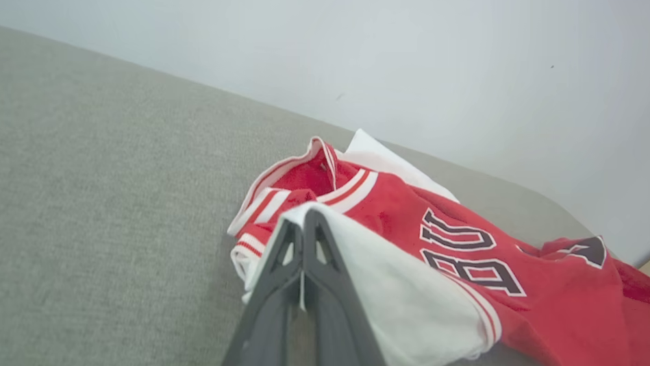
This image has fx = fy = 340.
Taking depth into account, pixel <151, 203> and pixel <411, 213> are 19.2 centimeters apart.
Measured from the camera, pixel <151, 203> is 20.9 centimeters away.
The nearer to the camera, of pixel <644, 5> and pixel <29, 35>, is pixel <29, 35>.
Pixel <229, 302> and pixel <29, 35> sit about 38.5 centimeters from each other.
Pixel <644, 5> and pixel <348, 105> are 61.7 centimeters apart.
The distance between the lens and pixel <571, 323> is 25.5 centimeters.
